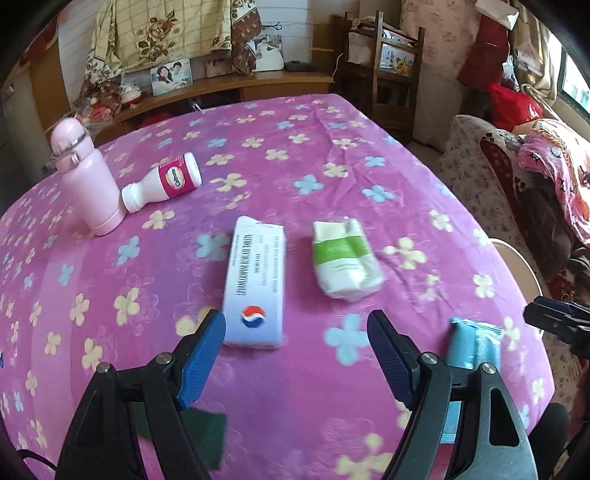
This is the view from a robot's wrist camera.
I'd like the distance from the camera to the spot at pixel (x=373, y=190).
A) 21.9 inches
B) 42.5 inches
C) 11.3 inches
C) 11.3 inches
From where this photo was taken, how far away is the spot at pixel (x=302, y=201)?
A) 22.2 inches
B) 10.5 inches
B) 10.5 inches
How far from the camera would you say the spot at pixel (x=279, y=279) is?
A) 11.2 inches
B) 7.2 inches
B) 7.2 inches
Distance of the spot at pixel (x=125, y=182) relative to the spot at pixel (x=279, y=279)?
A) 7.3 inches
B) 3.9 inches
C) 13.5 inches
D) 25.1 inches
C) 13.5 inches
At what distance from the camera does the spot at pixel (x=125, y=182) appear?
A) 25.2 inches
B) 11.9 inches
B) 11.9 inches
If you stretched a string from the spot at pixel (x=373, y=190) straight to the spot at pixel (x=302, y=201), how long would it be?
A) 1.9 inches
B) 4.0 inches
B) 4.0 inches
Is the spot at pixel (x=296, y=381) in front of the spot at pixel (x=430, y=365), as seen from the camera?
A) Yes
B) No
B) No
